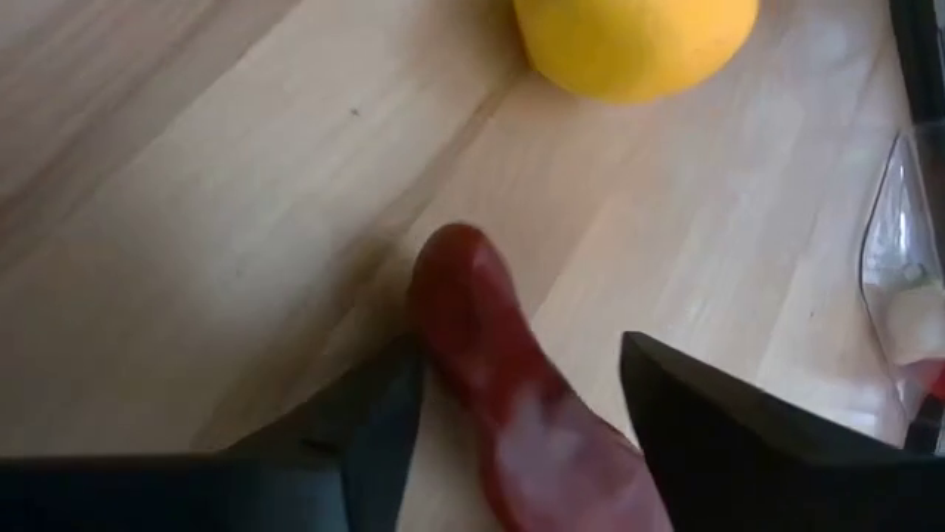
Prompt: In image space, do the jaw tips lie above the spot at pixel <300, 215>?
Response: No.

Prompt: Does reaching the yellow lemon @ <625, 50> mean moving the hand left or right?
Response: My answer: right.

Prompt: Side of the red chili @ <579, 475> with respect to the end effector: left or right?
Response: Right, no doubt.

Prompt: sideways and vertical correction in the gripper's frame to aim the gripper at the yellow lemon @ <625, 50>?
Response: You'd move 0.8 in to the right and 2.5 in up.

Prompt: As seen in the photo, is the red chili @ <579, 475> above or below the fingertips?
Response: The red chili @ <579, 475> appears below the fingertips in the photo.

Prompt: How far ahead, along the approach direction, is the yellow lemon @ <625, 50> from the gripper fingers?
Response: Approximately 0.6 in.

